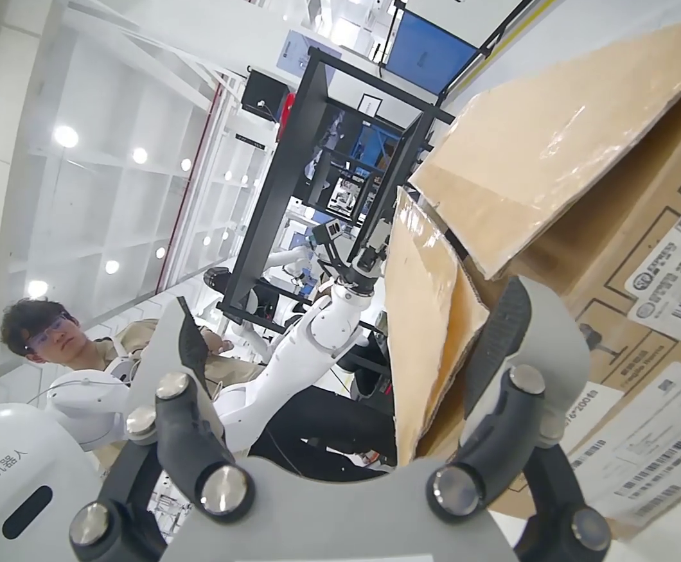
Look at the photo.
> Check whether the distance from the camera to the point at (284,45) is below 1.9 m.
nope
> For this image, determine the depth of the point at (33,340). No need to be exact.
Depth: 1.00 m.
> Give the depth of the point at (389,457) relative to the camera. No need to be exact.
1.04 m from the camera.
